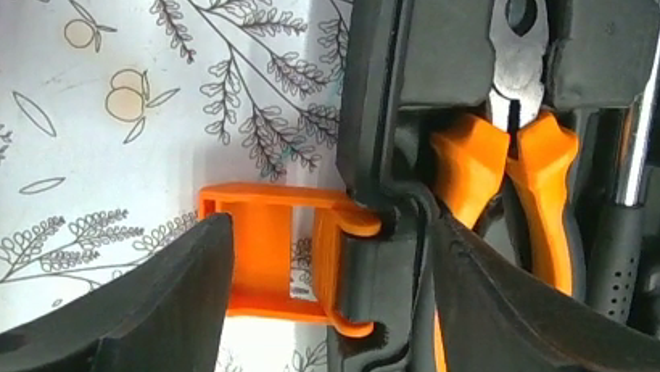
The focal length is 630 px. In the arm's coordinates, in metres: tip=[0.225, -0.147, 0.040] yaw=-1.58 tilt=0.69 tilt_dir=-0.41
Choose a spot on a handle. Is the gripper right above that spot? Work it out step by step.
Handle: at (618, 239)
Going straight down, the gripper lands at: (312, 207)
Gap right in the picture ≈ 0.096 m
Gap up in the picture ≈ -0.019 m
Picture right, in the arm's axes = (cos(yaw), sin(yaw)) = (cos(-1.58), sin(-1.58)) = (-0.009, -1.000)
Picture up, in the arm's axes = (-sin(yaw), cos(yaw)) = (1.000, -0.009)
Move = gap right * picture right + gap up * picture up = 0.096 * (-0.009, -1.000) + (-0.019) * (1.000, -0.009) = (-0.020, -0.096) m
Goal = tip + move = (0.225, -0.147) + (-0.020, -0.096) = (0.205, -0.243) m
Distance to move = sqrt((-0.020)^2 + (-0.096)^2) = 0.098 m
Lined up (within 0.02 m)? 0.098 >= 0.02, so no
